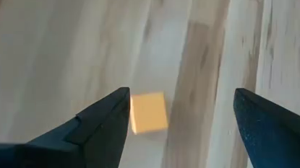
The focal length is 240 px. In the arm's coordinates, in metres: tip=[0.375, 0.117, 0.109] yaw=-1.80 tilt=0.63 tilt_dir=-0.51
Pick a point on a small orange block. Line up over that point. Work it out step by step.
Small orange block: pixel (148, 112)
Where the gripper would land: (155, 108)
Gap right in the image ≈ -0.005 m
Gap up in the image ≈ -0.003 m
Image right, in the arm's axes = (cos(yaw), sin(yaw)) = (cos(-1.80), sin(-1.80)) = (-0.227, -0.974)
Image up, in the arm's axes = (-sin(yaw), cos(yaw)) = (0.974, -0.227)
Move = gap right × image right + gap up × image up = -0.005 × (-0.227, -0.974) + (-0.003) × (0.974, -0.227) = (-0.002, 0.006) m
Target = tip + move = (0.375, 0.117) + (-0.002, 0.006) = (0.373, 0.123) m
Distance to move = √((-0.002)² + 0.006²) = 0.006 m
Lined up before the move (within 0.02 m)? 0.006 < 0.02, so yes
